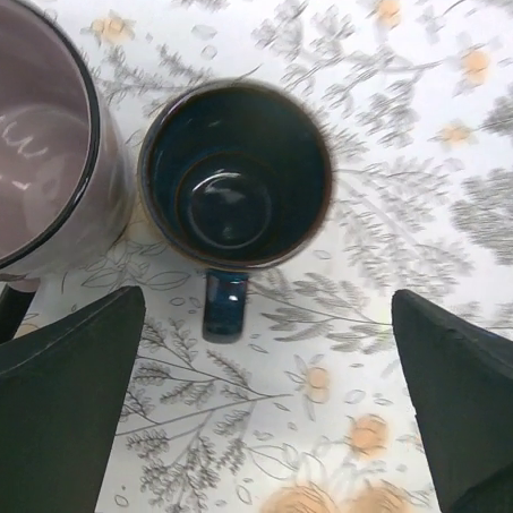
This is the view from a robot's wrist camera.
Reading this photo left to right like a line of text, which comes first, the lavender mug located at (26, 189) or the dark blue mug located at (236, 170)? The lavender mug
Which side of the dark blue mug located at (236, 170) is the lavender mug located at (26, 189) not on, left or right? Right
